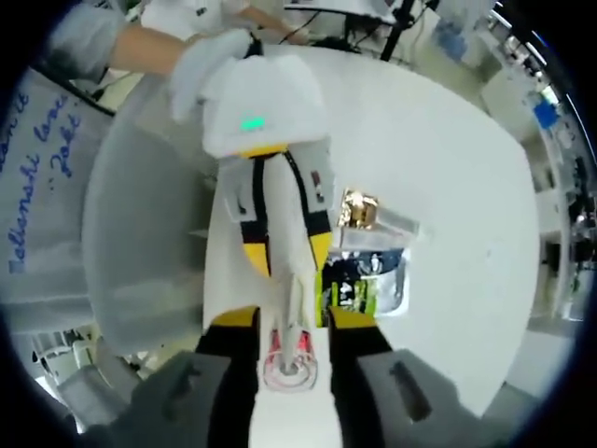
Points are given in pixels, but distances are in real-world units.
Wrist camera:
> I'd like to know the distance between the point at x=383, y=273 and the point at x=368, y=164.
~17.9 centimetres
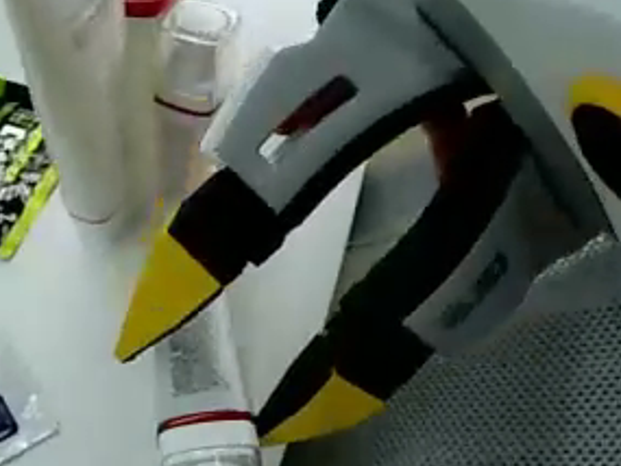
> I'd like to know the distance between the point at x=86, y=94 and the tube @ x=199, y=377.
~9.8 centimetres
